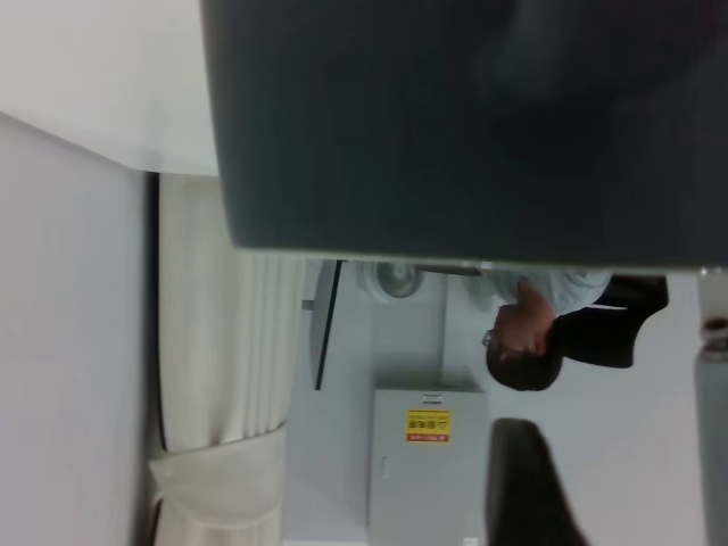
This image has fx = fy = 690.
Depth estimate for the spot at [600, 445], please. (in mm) 3267 mm.
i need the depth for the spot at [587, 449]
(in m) 3.275 m.
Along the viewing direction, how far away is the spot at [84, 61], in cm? 32.7 cm.
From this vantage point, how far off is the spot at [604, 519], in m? 3.294 m.
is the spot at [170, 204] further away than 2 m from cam No.
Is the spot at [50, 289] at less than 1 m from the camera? Yes.
